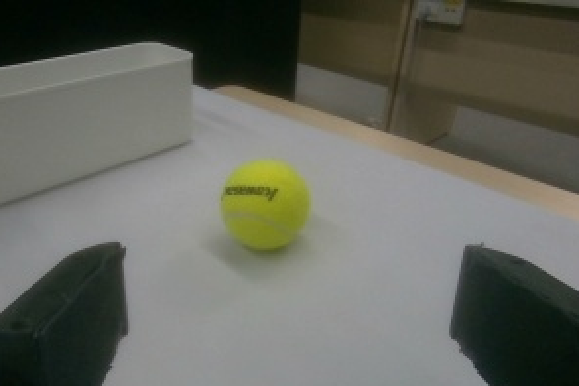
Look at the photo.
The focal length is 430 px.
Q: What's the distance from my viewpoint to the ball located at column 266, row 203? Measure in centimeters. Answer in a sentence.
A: The ball located at column 266, row 203 appears at a camera distance of 29.3 centimeters.
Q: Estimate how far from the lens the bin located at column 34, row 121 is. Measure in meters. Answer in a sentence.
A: Along the camera's viewing axis, the bin located at column 34, row 121 is 0.369 meters out.
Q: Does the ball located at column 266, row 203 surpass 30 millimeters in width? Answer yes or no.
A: Yes.
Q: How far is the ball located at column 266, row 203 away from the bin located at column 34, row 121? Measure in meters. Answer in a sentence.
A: From the ball located at column 266, row 203 to the bin located at column 34, row 121 it is 0.225 meters.
